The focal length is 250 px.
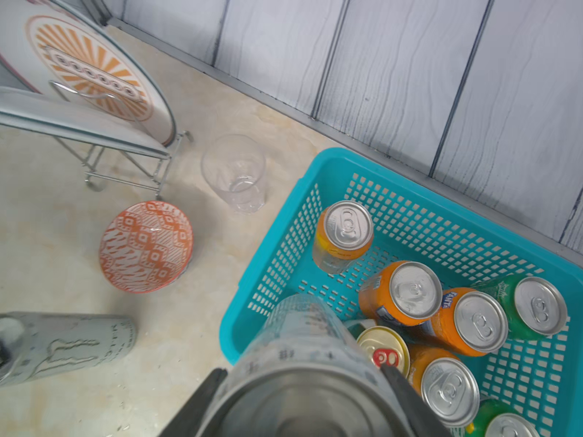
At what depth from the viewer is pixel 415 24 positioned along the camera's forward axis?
0.915 ft

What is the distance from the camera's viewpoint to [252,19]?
1.301 ft

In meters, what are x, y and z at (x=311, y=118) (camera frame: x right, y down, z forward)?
(0.040, -0.175, 0.475)

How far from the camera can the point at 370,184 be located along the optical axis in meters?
0.315

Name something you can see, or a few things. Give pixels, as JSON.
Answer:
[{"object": "teal mesh plastic basket", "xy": [332, 158]}]

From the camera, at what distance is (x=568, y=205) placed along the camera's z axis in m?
0.306

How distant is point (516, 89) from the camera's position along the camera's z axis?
0.263 metres

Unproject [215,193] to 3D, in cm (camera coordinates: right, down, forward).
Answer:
(-12.3, -3.6, 40.6)

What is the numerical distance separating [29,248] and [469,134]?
650 millimetres

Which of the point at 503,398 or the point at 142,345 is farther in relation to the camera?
the point at 142,345

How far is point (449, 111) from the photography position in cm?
31.8

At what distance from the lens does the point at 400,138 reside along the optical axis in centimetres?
39.3

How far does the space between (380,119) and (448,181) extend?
14.7cm

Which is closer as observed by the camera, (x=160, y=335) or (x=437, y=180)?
(x=160, y=335)

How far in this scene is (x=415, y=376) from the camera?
21.8cm

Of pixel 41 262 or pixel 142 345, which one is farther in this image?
pixel 41 262

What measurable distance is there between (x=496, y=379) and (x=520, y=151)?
27.0cm

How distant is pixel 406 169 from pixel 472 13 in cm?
21.4
